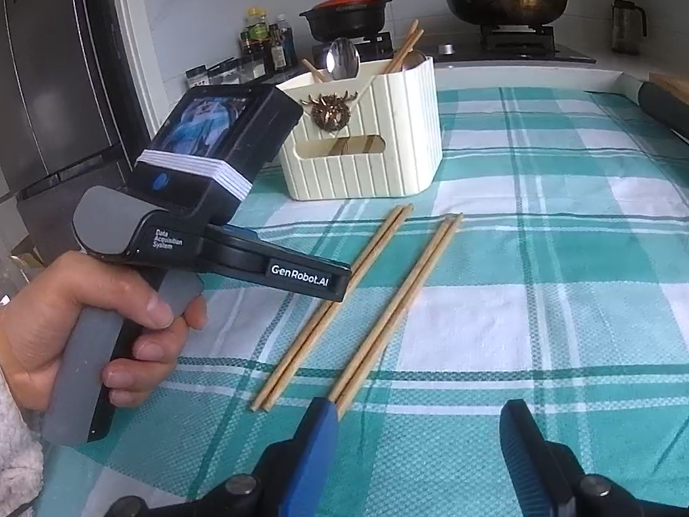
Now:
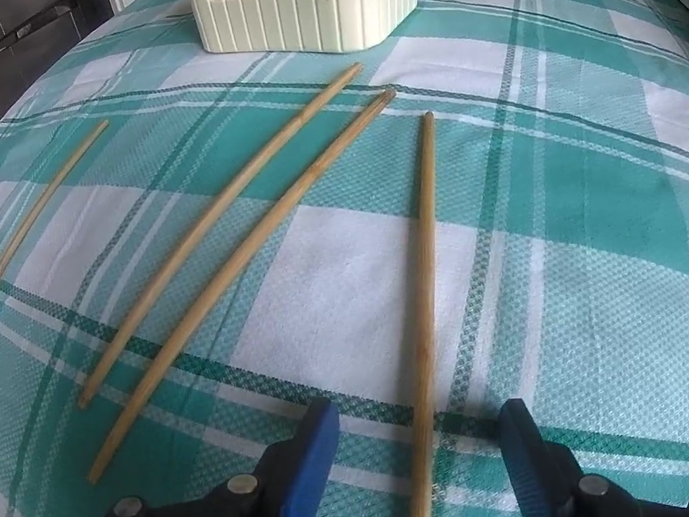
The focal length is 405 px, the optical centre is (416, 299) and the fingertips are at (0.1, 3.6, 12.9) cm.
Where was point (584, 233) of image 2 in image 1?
[586, 275]
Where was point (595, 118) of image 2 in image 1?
[580, 211]
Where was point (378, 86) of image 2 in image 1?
[438, 216]
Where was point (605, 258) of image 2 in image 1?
[601, 285]
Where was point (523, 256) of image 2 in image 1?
[554, 293]
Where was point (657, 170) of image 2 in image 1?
[626, 232]
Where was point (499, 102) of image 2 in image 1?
[518, 215]
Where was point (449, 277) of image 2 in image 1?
[516, 309]
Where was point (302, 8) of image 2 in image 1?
[373, 165]
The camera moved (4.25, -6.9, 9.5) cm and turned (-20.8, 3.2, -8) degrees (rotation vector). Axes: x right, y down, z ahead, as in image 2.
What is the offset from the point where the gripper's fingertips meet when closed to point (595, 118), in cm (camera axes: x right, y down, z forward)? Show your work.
In image 1: (580, 211)
Lens distortion: too large to triangulate
Depth by eye: about 20.5 cm
Right of the camera: about 10.5 cm
Down from the camera: about -10.7 cm
From the fingertips = (right, down, depth) - fingertips = (10.5, -10.7, 20.5) - (0.1, 3.6, 12.9) = (10.4, -14.3, 7.6) cm
Between the fingers? no
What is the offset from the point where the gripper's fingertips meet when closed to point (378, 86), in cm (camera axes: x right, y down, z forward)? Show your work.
In image 1: (438, 216)
Lens distortion: too large to triangulate
Depth by eye: about 21.2 cm
Right of the camera: about -2.2 cm
Down from the camera: about -12.4 cm
From the fingertips = (right, down, depth) - fingertips = (-2.2, -12.4, 21.2) - (0.1, 3.6, 12.9) = (-2.3, -16.0, 8.3) cm
Between the fingers? no
